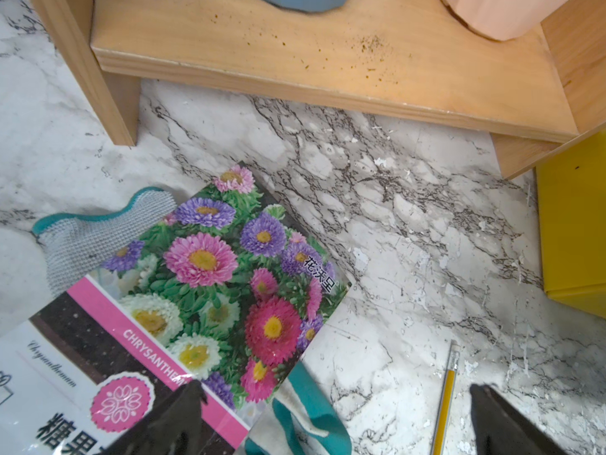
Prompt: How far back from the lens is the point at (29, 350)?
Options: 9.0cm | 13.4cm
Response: 13.4cm

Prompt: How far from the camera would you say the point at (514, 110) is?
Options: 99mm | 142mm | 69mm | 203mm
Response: 203mm

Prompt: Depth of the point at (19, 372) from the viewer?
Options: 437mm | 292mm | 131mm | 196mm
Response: 131mm

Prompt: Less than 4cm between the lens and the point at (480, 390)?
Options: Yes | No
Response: No

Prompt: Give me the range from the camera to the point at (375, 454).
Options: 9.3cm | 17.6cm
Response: 17.6cm

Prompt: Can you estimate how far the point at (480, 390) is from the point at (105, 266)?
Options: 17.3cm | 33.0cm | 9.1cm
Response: 17.3cm

